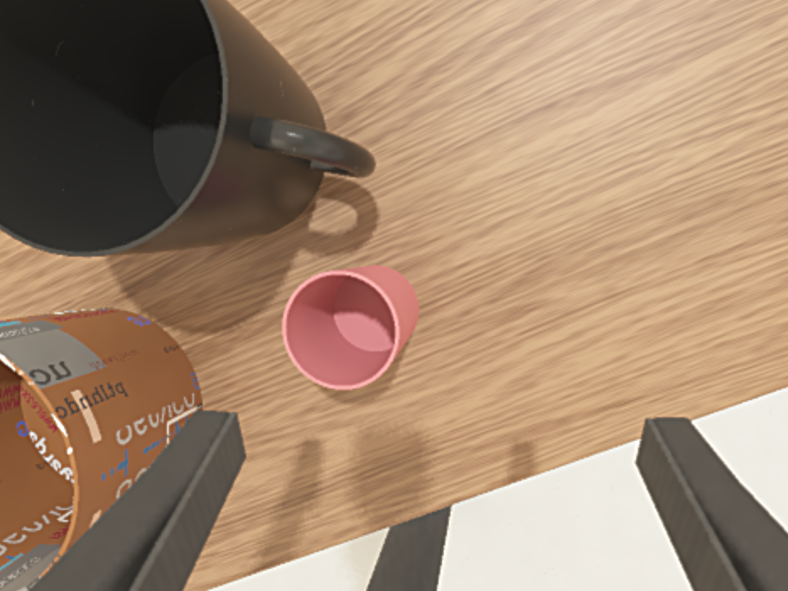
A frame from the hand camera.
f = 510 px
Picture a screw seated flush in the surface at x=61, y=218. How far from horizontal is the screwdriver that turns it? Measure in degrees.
1°

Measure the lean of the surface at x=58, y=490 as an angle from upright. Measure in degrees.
4°

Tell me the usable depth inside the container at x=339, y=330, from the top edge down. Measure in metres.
0.05 m

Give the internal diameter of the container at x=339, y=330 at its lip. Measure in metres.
0.04 m

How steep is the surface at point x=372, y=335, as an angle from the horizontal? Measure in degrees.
0°

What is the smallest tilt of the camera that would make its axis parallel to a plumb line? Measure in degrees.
14°

